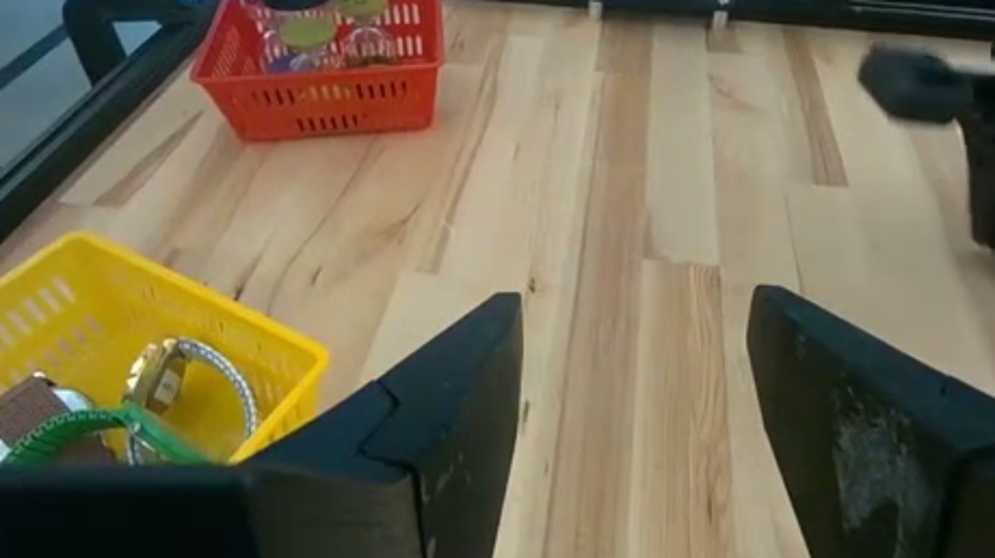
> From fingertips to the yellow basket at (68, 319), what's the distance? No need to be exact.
Approx. 13 in
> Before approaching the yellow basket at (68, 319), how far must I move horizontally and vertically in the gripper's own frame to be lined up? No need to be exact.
10 in to the left and 4 in down
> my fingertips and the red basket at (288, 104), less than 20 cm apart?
No
